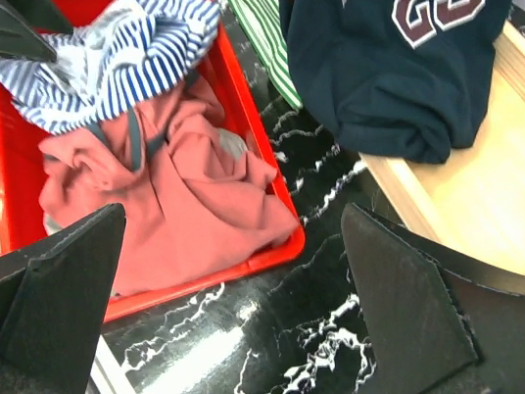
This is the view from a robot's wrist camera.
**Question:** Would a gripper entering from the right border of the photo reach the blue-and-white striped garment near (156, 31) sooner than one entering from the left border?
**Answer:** no

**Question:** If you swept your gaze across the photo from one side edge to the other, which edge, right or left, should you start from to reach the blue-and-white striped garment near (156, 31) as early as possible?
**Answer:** left

